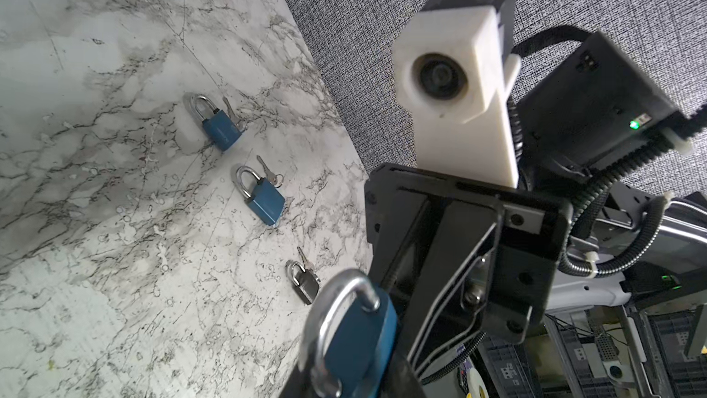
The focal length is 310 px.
Relative to the gripper, where exactly is the larger blue padlock at [360, 348]: left/right, above/below, ahead/behind?
-> right 0.4 cm / up 1.0 cm / forward 0.1 cm
To grab the small dark padlock at [305, 281], do I steer left or right?
A. right B. left
-> B. left
gripper pushed 45 cm where it points... still short of the small dark padlock at [305, 281]?
A. Yes B. No
-> B. No
